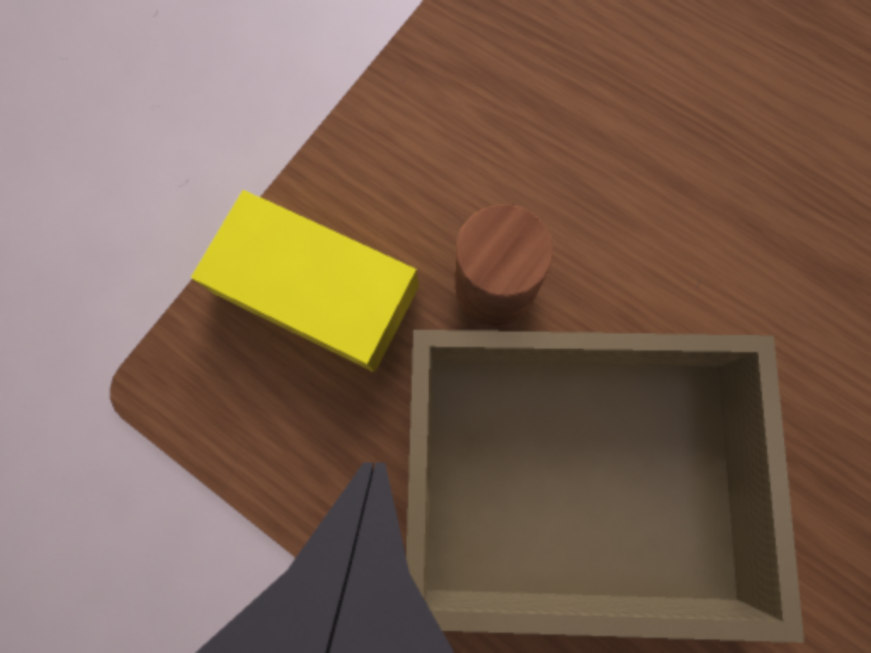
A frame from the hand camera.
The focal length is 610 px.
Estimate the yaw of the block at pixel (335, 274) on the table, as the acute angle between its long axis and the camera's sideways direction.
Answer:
about 26°
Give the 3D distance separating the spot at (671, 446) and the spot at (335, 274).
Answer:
about 154mm
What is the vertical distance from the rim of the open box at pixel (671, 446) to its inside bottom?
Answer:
about 34mm
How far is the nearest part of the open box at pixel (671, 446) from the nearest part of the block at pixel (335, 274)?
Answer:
about 13mm
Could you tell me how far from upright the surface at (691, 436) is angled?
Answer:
about 90°
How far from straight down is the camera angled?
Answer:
about 13°
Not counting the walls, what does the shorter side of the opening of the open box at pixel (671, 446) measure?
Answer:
about 91mm
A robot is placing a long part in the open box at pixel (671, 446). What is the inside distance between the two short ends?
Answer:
about 119mm
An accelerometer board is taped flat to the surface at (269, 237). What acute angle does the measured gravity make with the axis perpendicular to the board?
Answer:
about 0°
